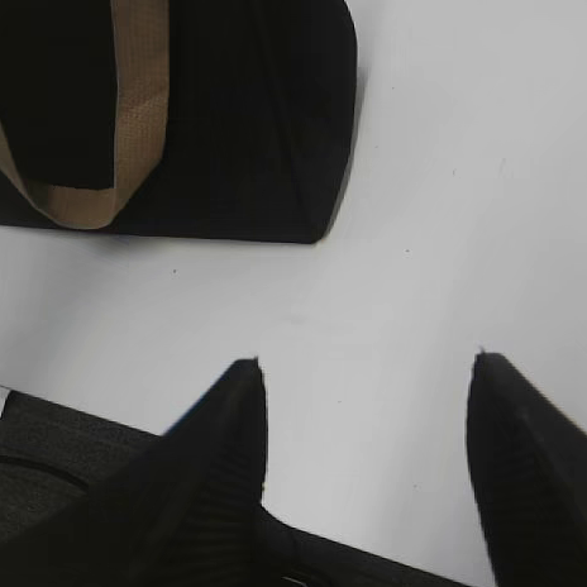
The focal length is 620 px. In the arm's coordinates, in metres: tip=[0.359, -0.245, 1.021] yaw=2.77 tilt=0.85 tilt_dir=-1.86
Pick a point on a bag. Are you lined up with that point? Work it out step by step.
Bag: pixel (233, 122)
Where the gripper would land if lowered vertically: (404, 504)
Offset right in the image ≈ -0.081 m
Offset up in the image ≈ 0.183 m
Image right, in the arm's axes = (cos(yaw), sin(yaw)) = (cos(2.77), sin(2.77)) = (-0.932, 0.363)
Image up, in the arm's axes = (-sin(yaw), cos(yaw)) = (-0.363, -0.932)
Move = offset right * image right + offset up * image up = -0.081 * (-0.932, 0.363) + 0.183 * (-0.363, -0.932) = (0.009, -0.200) m
Goal = tip + move = (0.359, -0.245) + (0.009, -0.200) = (0.368, -0.445) m
Distance to move = sqrt(0.009^2 + (-0.200)^2) = 0.200 m
Lined up (within 0.02 m)? 0.200 >= 0.02, so no
